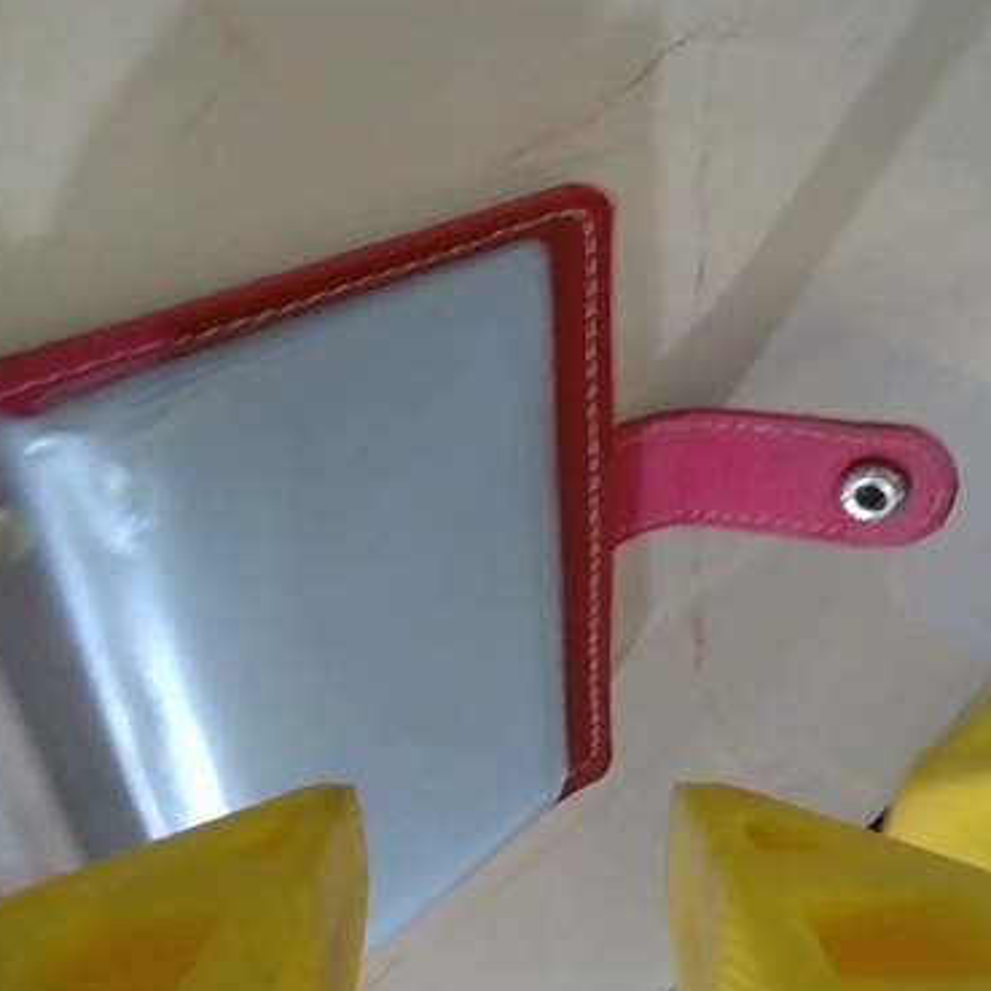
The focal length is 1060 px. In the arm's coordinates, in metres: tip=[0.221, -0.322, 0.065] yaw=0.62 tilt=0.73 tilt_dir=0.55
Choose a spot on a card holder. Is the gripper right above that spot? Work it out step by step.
Card holder: at (286, 533)
Spot straight below the gripper: (290, 641)
Gap right in the picture ≈ 0.001 m
Gap up in the picture ≈ 0.014 m
Picture right, in the arm's axes = (cos(yaw), sin(yaw)) = (cos(0.62), sin(0.62)) = (0.814, 0.581)
Picture up, in the arm's axes = (-sin(yaw), cos(yaw)) = (-0.581, 0.814)
Move = gap right · picture right + gap up · picture up = 0.001 · (0.814, 0.581) + 0.014 · (-0.581, 0.814) = (-0.007, 0.012) m
Target = tip + move = (0.221, -0.322) + (-0.007, 0.012) = (0.214, -0.310) m
Distance to move = √((-0.007)² + 0.012²) = 0.014 m
Lined up (within 0.02 m)? 0.014 < 0.02, so yes
